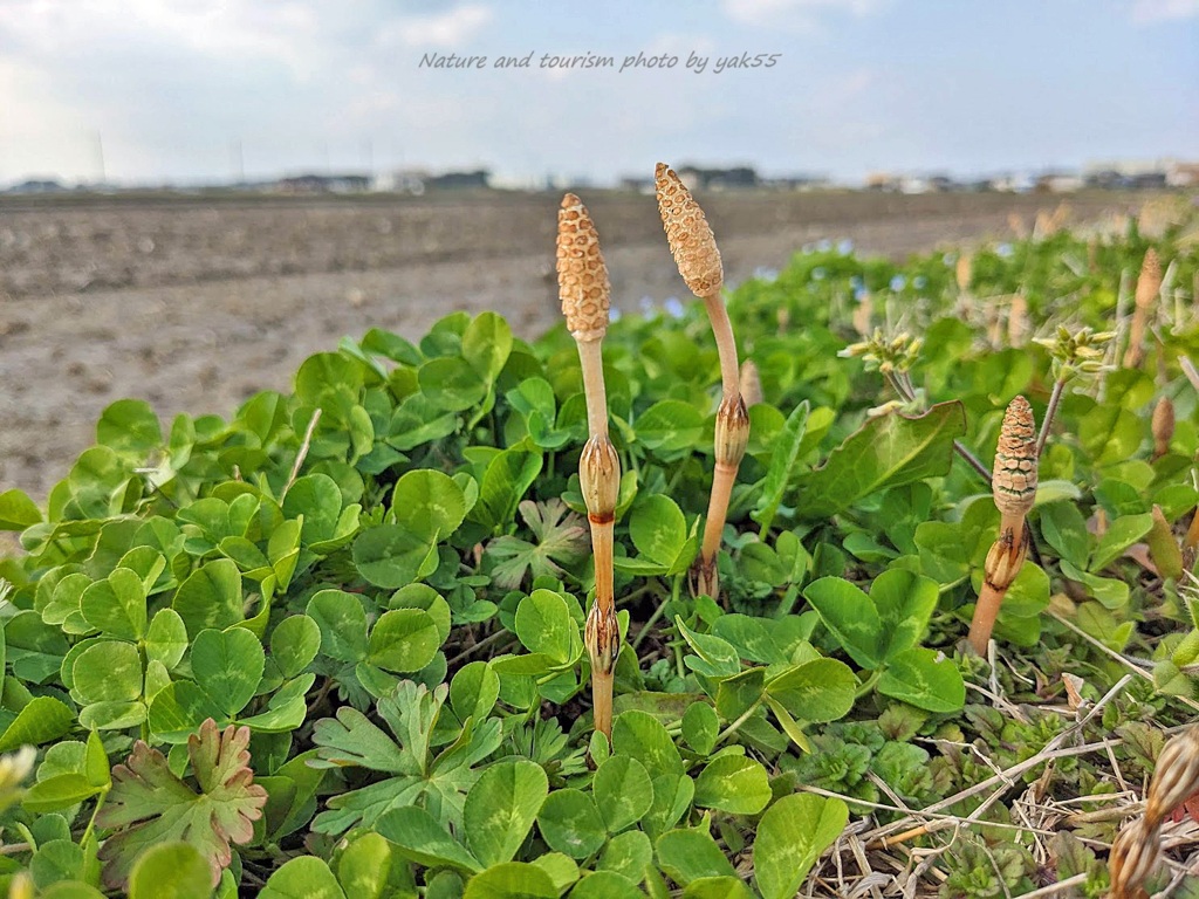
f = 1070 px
camera to the broad green leaf at 883,458 distance pls
(in mm) Digits only. 319
Please estimate how far the green plant stem at 957,444 lies from pixel 854,527. (in mm) Digits only. 41
The lobed geranium leaf at 182,803 is how far from the camera (mm)? Digits only. 238
